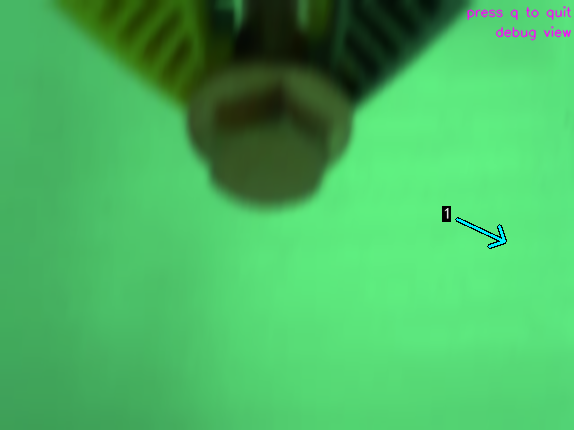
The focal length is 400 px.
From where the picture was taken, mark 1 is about 25 cm away.
